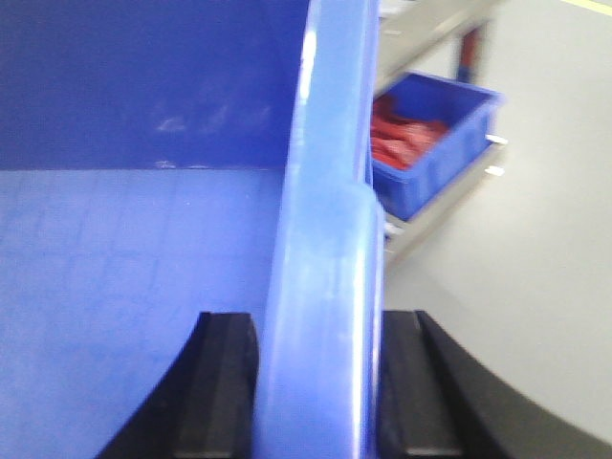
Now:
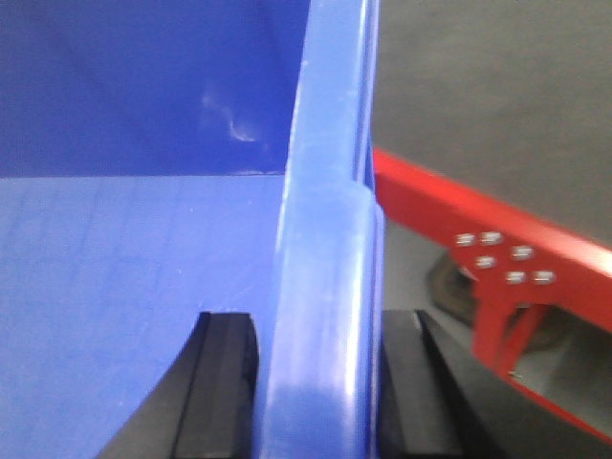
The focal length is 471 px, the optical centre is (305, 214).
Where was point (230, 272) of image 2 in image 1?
[234, 269]
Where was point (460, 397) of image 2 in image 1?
on the gripper
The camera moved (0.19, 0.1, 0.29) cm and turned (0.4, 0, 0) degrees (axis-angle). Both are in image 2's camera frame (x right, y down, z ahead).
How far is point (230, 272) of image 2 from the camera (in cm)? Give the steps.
In image 1: (234, 269)
Lens distortion: small
With the camera's turn undone = (234, 269) rotated by (-0.4, 0, 0) degrees = (234, 272)
Parallax in x = 234 - 230 = 4 px, too small to triangulate
Estimated depth: about 28.9 cm
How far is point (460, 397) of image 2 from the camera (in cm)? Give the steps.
In image 1: it moves with the camera, so can't triangulate
Estimated depth: about 7.6 cm
